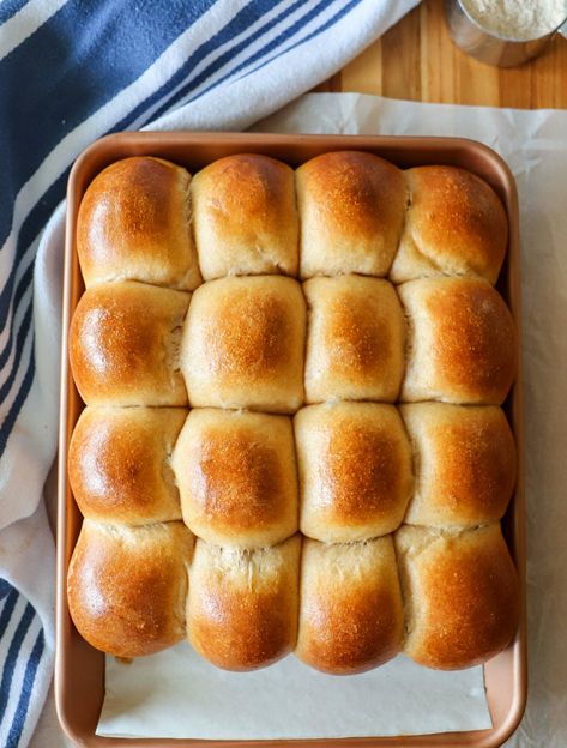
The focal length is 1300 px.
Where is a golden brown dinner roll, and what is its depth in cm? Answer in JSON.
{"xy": [457, 595], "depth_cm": 66.5}
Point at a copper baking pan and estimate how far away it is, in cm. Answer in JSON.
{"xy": [290, 151], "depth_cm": 71.1}
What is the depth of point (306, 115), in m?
0.753
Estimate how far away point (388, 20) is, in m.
0.744
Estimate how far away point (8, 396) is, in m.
0.725
